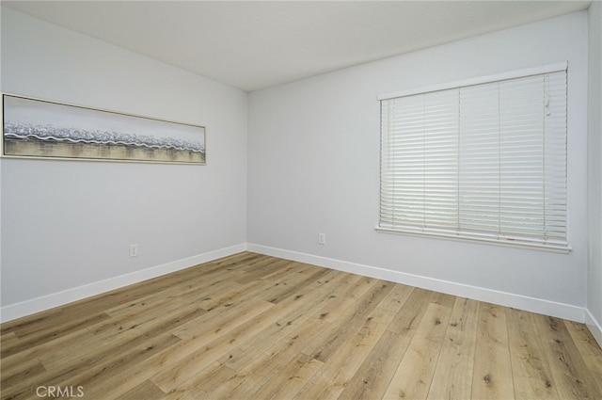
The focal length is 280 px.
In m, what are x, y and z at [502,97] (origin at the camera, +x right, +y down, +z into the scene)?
(1.79, -0.91, 2.45)

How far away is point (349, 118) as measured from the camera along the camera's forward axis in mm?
3312

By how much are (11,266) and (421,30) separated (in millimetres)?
3971

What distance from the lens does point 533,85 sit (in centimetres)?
233

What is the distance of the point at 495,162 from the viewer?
249cm

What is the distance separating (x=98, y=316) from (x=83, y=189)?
45.9 inches

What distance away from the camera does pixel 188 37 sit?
2607 mm

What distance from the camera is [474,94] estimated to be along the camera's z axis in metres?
2.57

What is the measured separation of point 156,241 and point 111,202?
65 centimetres

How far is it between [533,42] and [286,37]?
6.96ft

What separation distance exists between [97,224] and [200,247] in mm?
1258

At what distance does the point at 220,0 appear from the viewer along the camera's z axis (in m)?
2.07

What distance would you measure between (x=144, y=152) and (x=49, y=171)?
84cm

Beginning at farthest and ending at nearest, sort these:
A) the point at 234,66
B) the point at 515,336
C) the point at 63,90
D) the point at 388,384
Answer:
the point at 234,66
the point at 63,90
the point at 515,336
the point at 388,384

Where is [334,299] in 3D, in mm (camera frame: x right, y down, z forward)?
(318, 949, 2635)

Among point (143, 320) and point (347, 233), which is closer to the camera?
point (143, 320)

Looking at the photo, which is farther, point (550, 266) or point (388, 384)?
point (550, 266)

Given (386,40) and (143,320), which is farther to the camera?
(386,40)

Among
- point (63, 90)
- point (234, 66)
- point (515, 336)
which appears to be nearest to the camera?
point (515, 336)

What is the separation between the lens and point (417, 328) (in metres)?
2.13

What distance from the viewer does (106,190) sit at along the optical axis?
9.05ft

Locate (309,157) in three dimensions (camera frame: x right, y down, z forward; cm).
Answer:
(12, -56, 367)

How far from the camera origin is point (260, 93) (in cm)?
414
